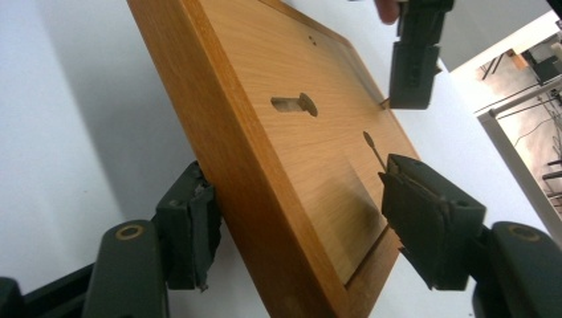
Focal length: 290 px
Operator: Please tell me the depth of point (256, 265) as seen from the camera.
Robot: 2.8 inches from the camera.
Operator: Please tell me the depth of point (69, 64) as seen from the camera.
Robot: 4.4 inches from the camera.
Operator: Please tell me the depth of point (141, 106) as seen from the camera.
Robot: 4.8 inches from the camera.
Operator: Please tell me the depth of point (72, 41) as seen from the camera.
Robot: 4.6 inches from the camera.
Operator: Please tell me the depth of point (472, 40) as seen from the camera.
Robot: 57.0 inches from the camera.
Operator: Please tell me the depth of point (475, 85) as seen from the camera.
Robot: 121.4 inches from the camera.
